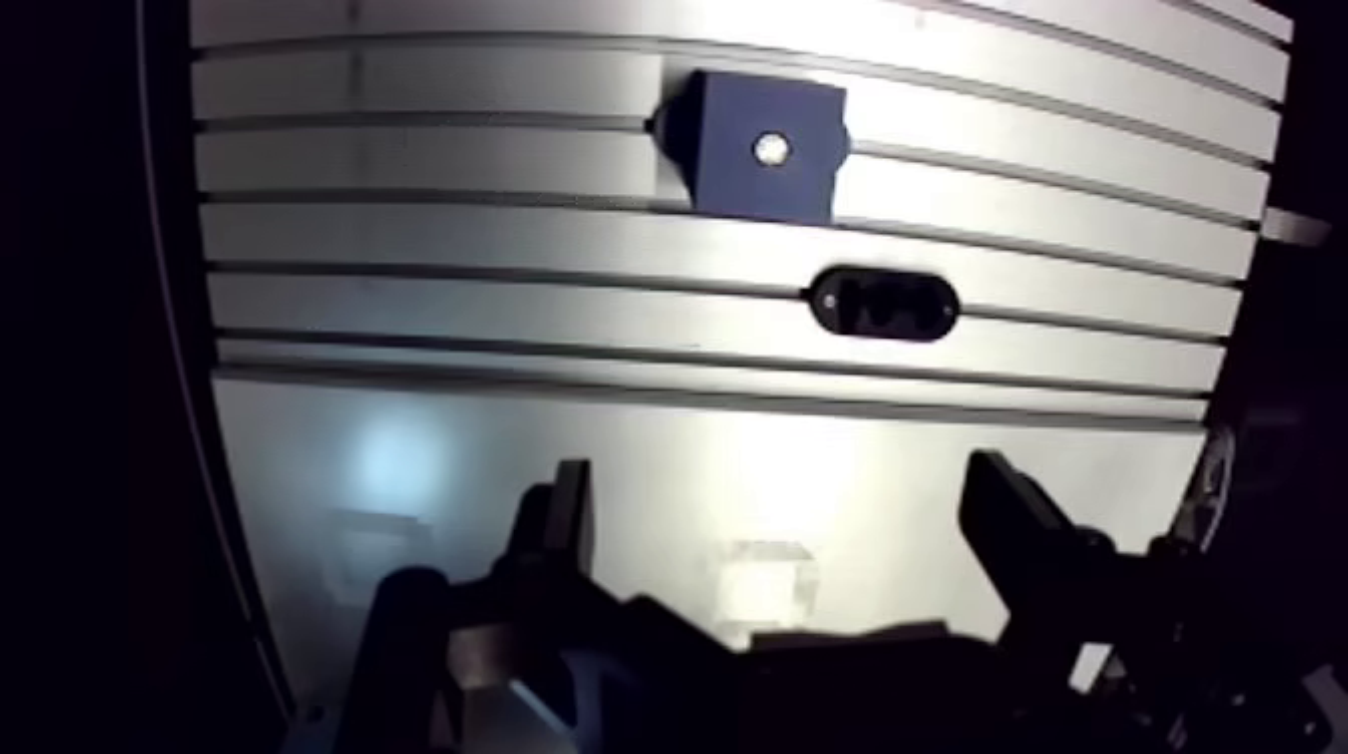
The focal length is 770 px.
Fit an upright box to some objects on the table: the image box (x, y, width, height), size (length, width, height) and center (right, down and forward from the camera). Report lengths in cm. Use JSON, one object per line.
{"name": "dark blue box", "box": [664, 70, 185, 155], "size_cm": [9.2, 7.5, 7.2], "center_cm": [4.3, -13.2, 41.8]}
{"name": "black oval plastic part", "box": [806, 267, 155, 76], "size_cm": [10.2, 3.7, 3.3], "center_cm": [13.7, -4.6, 47.8]}

